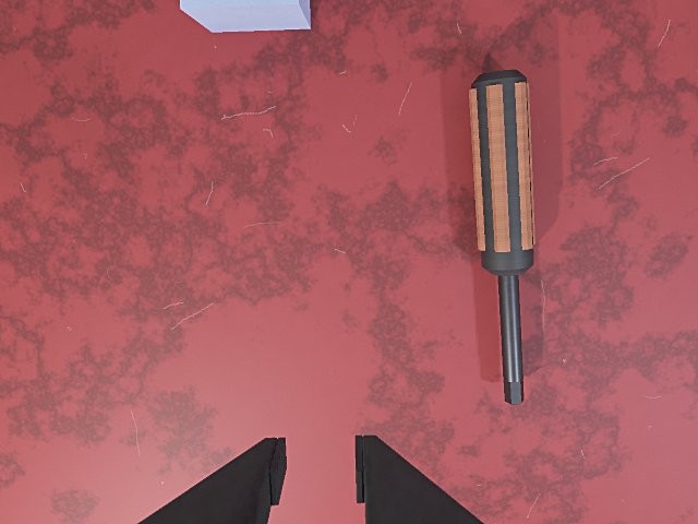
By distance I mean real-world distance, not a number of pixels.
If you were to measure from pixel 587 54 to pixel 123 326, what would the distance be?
0.705ft

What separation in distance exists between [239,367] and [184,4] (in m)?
0.14

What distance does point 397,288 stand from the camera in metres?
0.24

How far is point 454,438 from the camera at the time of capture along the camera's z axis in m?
0.25

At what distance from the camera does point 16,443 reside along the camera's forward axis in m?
0.26

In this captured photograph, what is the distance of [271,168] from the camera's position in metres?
0.23

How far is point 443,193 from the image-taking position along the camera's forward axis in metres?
0.23

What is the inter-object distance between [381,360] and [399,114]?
10.1 centimetres

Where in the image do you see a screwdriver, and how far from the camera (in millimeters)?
(504, 202), 207 millimeters

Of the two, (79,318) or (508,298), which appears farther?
(79,318)

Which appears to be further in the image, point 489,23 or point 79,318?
point 79,318

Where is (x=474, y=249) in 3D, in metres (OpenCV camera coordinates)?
(0.051, -0.005, 0.231)

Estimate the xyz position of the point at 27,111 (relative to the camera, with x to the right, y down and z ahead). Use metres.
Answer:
(-0.127, -0.059, 0.226)

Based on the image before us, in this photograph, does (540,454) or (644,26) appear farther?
(540,454)

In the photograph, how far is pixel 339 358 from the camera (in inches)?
9.54

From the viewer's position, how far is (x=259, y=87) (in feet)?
0.73

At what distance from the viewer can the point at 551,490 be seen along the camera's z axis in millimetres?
251

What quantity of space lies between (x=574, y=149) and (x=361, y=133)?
0.08 m
